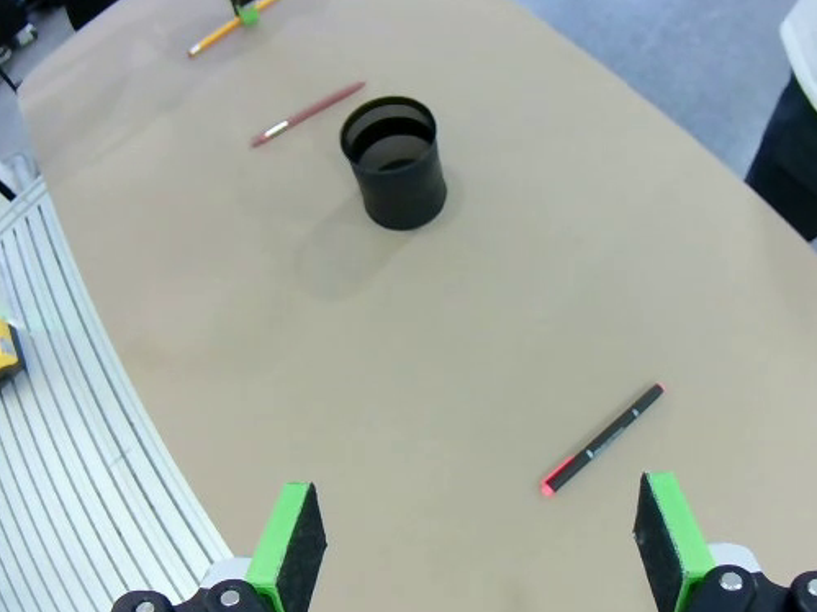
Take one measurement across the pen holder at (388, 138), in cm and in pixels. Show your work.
Actual size ~ 12.2 cm
Edge pixels: (374, 99), (423, 222)
Apparent size = sqrt((423 - 374)**2 + (222 - 99)**2) = 132 px
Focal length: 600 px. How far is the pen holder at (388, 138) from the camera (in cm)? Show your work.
Distance from the camera = focal length * actual size / apparent size = 600 * 12.2 / 132 = 55.5 cm
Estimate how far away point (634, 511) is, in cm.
46.0
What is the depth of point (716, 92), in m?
1.785
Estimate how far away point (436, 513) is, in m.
0.468
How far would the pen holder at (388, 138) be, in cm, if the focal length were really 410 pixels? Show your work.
Distance from the camera = focal length * actual size / apparent size = 410 * 12.2 / 132 = 37.9 cm
